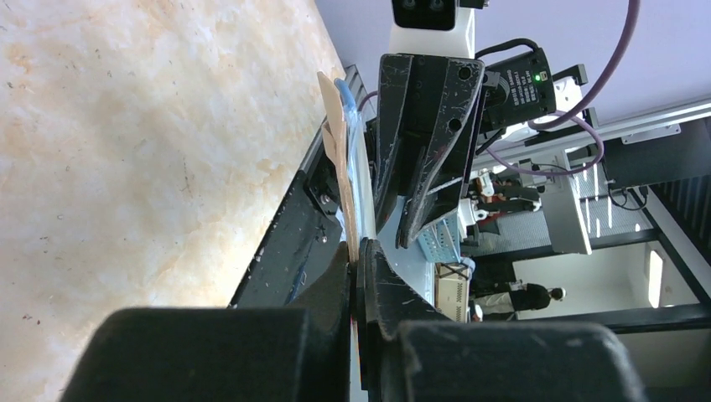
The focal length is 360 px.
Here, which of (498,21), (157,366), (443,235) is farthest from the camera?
(443,235)

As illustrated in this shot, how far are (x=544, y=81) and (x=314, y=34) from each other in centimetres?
42.9

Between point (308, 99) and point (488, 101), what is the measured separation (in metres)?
0.296

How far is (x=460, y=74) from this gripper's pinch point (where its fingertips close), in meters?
0.140

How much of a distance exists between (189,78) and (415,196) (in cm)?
23.1

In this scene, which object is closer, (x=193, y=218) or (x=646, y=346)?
(x=193, y=218)

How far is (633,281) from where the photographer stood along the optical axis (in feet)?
14.791

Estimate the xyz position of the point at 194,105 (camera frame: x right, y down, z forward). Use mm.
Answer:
(-143, -82, 310)

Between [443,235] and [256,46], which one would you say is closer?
[256,46]

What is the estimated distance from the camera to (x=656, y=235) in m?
4.076

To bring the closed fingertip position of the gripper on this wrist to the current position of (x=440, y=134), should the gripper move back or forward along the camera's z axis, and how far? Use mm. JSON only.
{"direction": "forward", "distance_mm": 73}

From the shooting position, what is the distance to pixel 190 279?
0.269m

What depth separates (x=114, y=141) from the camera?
0.772 ft

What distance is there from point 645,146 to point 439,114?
87.6 cm

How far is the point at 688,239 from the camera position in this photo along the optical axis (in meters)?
3.871

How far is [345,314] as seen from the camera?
77 millimetres

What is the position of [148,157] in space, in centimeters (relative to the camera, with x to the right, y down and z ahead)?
(-15.2, -3.1, 25.7)

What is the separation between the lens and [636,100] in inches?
28.77

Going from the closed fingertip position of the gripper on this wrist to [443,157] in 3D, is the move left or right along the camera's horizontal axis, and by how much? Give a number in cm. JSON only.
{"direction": "right", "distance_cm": 5.0}

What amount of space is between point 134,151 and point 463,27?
238 mm

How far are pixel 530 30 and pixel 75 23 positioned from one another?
27.15 inches

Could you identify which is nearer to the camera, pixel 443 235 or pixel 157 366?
pixel 157 366

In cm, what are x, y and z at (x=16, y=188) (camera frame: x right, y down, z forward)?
(-17.5, -0.6, 18.2)

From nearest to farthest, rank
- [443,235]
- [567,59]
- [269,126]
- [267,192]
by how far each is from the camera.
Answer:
[267,192]
[269,126]
[567,59]
[443,235]

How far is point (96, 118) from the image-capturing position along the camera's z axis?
227 millimetres

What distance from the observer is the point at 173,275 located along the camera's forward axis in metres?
0.255

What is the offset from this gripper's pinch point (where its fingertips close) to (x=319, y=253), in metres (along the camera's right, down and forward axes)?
(-0.052, 0.044, 0.291)
